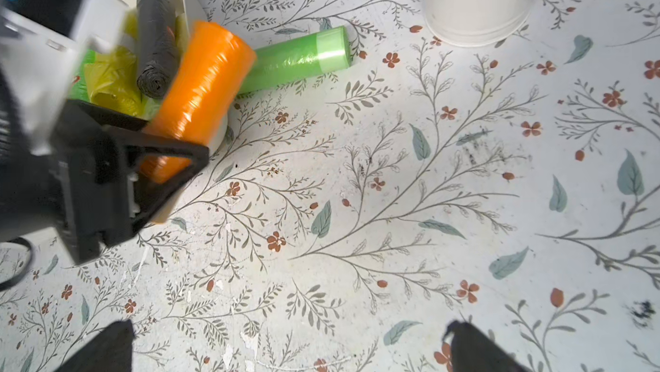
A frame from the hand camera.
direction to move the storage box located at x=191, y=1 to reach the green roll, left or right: right
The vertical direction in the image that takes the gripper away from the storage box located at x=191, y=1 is down.
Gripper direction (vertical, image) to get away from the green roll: down.
